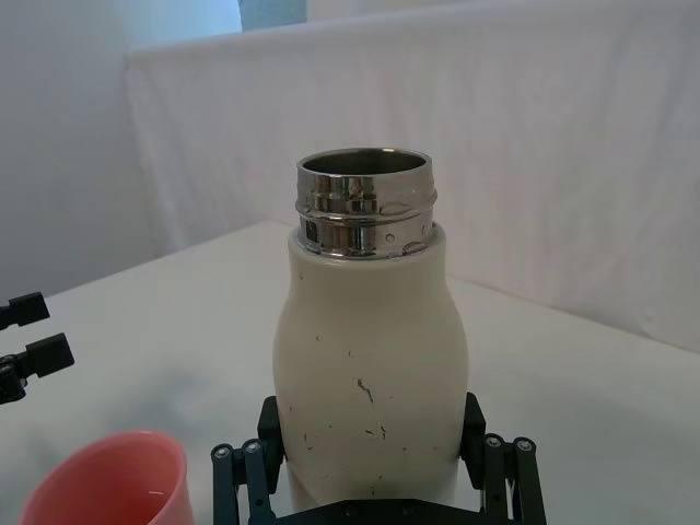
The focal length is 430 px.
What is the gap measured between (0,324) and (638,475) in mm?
422

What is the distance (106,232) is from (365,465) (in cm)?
94.7

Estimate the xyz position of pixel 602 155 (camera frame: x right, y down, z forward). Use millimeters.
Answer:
(219, -100, 377)

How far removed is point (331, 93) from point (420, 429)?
0.503m

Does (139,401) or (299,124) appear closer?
(139,401)

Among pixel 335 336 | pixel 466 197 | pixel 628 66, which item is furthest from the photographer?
pixel 466 197

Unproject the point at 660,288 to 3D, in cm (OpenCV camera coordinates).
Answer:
(27.6, 1.7, 38.5)

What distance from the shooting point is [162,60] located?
2.526ft

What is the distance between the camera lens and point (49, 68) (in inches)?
30.10

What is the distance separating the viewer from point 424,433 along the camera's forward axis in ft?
0.437

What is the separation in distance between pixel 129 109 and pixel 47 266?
1.161 ft

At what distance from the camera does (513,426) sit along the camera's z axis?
32.0cm

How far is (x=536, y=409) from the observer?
1.097ft

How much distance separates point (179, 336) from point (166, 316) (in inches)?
2.01

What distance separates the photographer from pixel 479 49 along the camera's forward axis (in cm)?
41.3

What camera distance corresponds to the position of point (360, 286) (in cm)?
11.6

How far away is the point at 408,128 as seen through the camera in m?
0.497

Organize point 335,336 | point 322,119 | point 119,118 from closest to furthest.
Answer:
point 335,336 < point 322,119 < point 119,118

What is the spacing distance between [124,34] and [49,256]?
0.460 m

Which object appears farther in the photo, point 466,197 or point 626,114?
point 466,197

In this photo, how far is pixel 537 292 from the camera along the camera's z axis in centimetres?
47.0

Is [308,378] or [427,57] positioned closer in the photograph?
[308,378]

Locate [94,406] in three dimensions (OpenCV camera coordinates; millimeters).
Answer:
(-218, 115, 359)
